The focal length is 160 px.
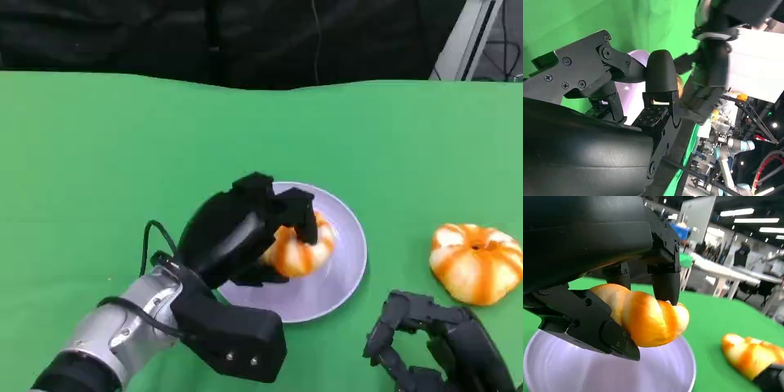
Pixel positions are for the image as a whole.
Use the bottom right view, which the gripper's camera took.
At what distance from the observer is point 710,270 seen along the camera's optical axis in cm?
120.6

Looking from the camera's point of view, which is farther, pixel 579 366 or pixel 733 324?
pixel 733 324

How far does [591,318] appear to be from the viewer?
87 millimetres

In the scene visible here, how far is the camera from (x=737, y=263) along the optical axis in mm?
3179

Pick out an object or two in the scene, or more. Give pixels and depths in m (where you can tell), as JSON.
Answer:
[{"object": "bread", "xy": [650, 319]}, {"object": "plate", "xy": [657, 372], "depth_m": 0.206}]

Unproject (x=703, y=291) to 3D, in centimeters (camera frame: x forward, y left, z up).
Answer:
(250.5, -74.3, 4.5)

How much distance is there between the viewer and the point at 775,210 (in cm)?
436.3

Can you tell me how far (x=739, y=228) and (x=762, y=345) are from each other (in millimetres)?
5558

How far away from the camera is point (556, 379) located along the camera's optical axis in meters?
0.160

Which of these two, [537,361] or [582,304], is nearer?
[582,304]

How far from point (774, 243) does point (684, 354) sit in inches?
225.97

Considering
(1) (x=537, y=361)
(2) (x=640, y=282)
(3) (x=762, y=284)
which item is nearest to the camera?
(1) (x=537, y=361)

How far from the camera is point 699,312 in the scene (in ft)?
1.450

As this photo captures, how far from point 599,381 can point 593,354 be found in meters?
0.040

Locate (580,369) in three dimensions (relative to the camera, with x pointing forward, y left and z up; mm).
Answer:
(181, 86, -86)

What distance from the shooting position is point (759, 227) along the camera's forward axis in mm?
4649

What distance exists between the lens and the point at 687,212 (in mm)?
1513

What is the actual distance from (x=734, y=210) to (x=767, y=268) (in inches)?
111.82
